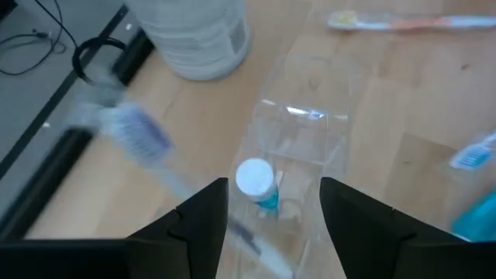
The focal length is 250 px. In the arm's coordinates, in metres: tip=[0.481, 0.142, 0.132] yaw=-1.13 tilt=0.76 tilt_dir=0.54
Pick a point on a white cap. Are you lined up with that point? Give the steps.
White cap: pixel (253, 171)
Going straight down, the gripper lands at: (275, 219)
Error right in the image ≈ -0.011 m
Error up in the image ≈ 0.017 m
Image right, in the arm's axes = (cos(yaw), sin(yaw)) = (cos(-1.13), sin(-1.13)) = (0.427, -0.904)
Image up, in the arm's axes = (-sin(yaw), cos(yaw)) = (0.904, 0.427)
Move = error right × image right + error up × image up = -0.011 × (0.427, -0.904) + 0.017 × (0.904, 0.427) = (0.011, 0.017) m
Goal = tip + move = (0.481, 0.142) + (0.011, 0.017) = (0.492, 0.159) m
Distance to move = √(0.011² + 0.017²) = 0.02025 m
Lined up (within 0.02 m)? 0.02025 ≥ 0.02, so no
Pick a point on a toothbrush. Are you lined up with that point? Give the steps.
Toothbrush: pixel (473, 156)
Going straight down, the gripper lands at: (275, 219)
Error right in the image ≈ 0.171 m
Error up in the image ≈ 0.048 m
Image right, in the arm's axes = (cos(yaw), sin(yaw)) = (cos(-1.13), sin(-1.13)) = (0.427, -0.904)
Image up, in the arm's axes = (-sin(yaw), cos(yaw)) = (0.904, 0.427)
Move = error right × image right + error up × image up = 0.171 × (0.427, -0.904) + 0.048 × (0.904, 0.427) = (0.116, -0.134) m
Goal = tip + move = (0.481, 0.142) + (0.116, -0.134) = (0.597, 0.008) m
Distance to move = √(0.116² + (-0.134)²) = 0.177 m
Lined up (within 0.02 m)? 0.177 ≥ 0.02, so no
